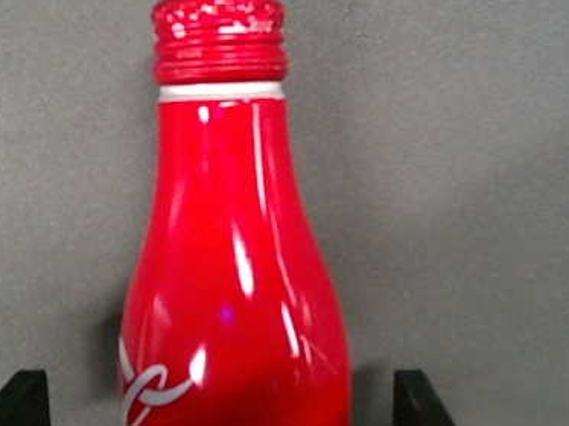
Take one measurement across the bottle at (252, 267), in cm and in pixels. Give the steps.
Real size ≈ 4.2 cm
Edges: (136, 267), (326, 267)
Size in the image = 326 − 136 = 190 px
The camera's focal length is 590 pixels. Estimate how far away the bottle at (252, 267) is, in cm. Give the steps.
Distance from the camera = focal length × real size ÷ size in the image = 590 × 4.2 ÷ 190 = 13.0 cm
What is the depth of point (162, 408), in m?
0.120
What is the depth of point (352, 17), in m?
0.149
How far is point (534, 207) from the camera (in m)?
0.158
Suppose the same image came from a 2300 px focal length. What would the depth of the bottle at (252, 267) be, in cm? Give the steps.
Distance from the camera = focal length × real size ÷ size in the image = 2300 × 4.2 ÷ 190 = 50.8 cm
